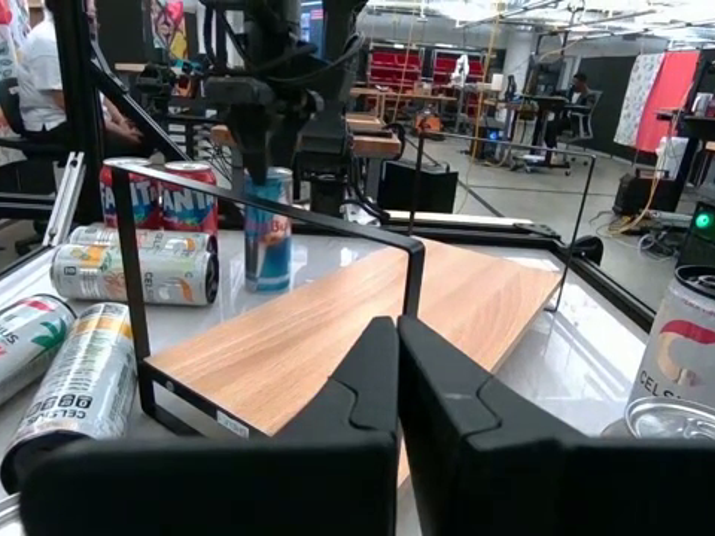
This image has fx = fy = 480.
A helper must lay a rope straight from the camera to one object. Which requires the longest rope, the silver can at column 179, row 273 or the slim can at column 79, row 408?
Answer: the silver can
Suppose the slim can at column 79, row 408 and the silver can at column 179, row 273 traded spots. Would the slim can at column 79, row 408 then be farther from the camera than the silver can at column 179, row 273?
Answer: yes
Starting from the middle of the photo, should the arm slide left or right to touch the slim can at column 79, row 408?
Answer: left
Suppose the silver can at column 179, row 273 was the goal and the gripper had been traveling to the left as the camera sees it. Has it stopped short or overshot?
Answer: stopped short
